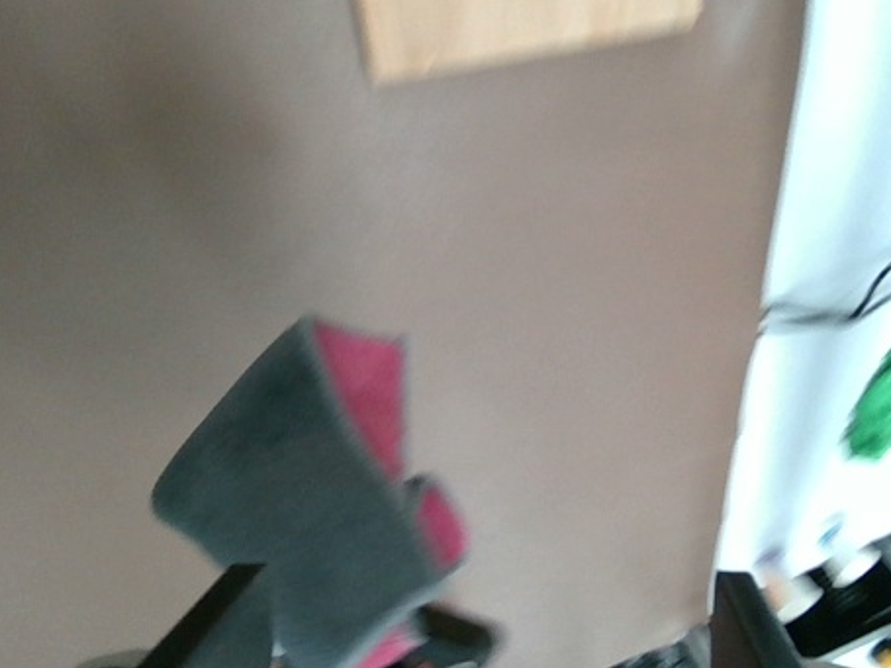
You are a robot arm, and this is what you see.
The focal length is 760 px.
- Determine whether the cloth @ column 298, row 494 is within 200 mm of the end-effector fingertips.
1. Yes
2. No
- 1.
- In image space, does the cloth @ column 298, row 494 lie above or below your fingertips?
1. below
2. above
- 2.
